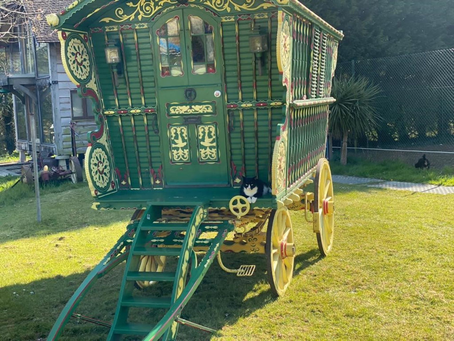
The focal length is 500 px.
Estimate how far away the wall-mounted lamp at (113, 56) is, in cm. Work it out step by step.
Edge pixels: (112, 46), (112, 63)
Physical size ~ 16.7 cm
Apparent size = 63 - 46 = 17 px
Distance from the camera = focal length * physical size / apparent size = 500 * 16.7 / 17 = 491.2 cm
